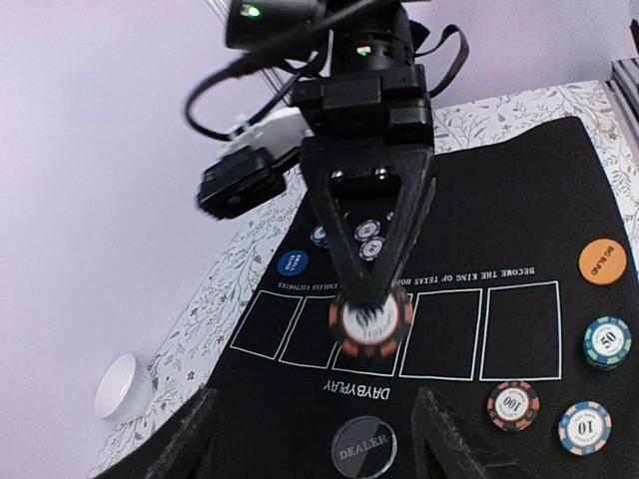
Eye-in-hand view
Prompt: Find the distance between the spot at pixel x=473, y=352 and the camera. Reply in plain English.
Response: The spot at pixel x=473, y=352 sits 27 centimeters from the camera.

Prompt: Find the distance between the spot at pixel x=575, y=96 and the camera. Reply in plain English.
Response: The spot at pixel x=575, y=96 sits 41 centimeters from the camera.

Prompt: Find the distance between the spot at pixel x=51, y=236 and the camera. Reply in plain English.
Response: The spot at pixel x=51, y=236 sits 43 centimeters from the camera.

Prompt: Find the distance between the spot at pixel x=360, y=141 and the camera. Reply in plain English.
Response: The spot at pixel x=360, y=141 sits 16 centimeters from the camera.

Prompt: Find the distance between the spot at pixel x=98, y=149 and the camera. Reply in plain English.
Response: The spot at pixel x=98, y=149 sits 49 centimeters from the camera.

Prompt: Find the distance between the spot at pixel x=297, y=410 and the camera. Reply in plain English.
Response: The spot at pixel x=297, y=410 sits 32 centimeters from the camera.

